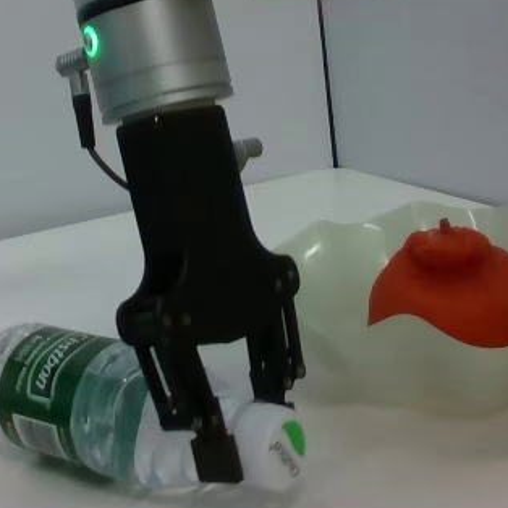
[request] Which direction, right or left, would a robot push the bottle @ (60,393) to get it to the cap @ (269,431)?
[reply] right
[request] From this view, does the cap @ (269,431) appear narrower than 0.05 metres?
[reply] yes
